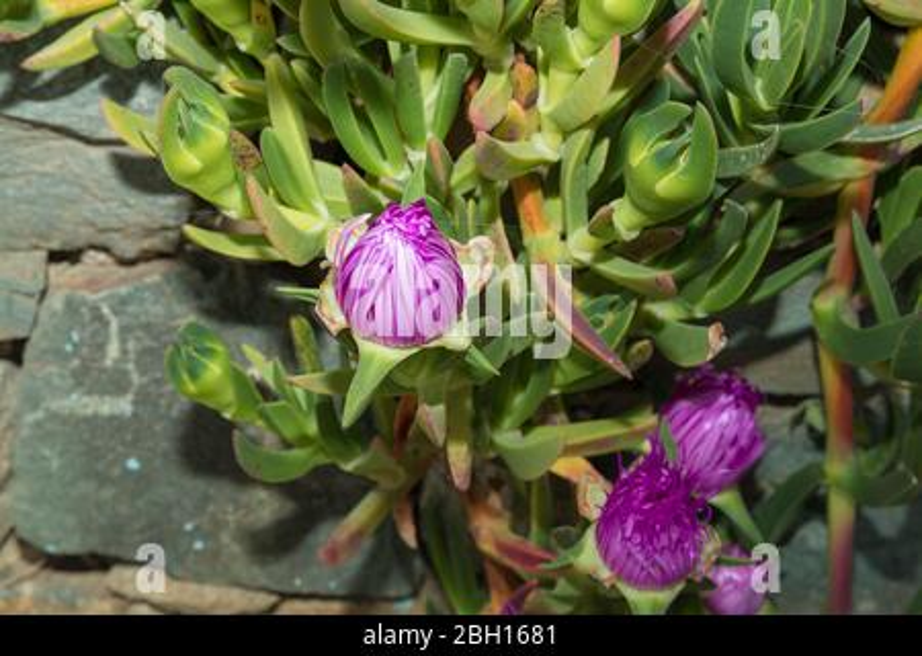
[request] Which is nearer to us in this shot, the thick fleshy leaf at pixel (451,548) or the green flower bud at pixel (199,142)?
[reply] The green flower bud
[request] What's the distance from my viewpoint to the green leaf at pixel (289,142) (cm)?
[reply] Roughly 100.0 centimetres
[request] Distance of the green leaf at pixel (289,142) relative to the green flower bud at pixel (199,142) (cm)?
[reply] Roughly 5.4 centimetres
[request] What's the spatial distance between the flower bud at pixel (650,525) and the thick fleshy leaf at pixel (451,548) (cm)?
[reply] Roughly 21.1 centimetres
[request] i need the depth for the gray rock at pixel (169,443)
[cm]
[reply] Roughly 119.8 centimetres
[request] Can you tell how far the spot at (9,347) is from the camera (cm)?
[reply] Roughly 118.7 centimetres
